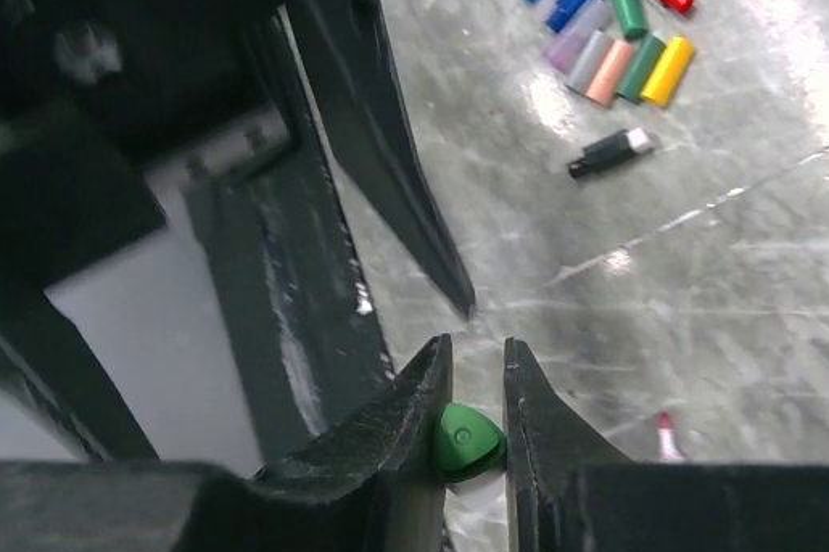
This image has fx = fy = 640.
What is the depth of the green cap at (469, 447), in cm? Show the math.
Physical size ≈ 1.3 cm
Opposite edges: (469, 407), (469, 478)
Size in pixels = 478 - 407 = 71 px
Depth = focal length · physical size / size in pixels = 640 · 1.3 / 71 = 11.7 cm
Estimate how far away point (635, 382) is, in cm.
30.1
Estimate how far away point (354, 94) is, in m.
0.15
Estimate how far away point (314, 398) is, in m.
0.39
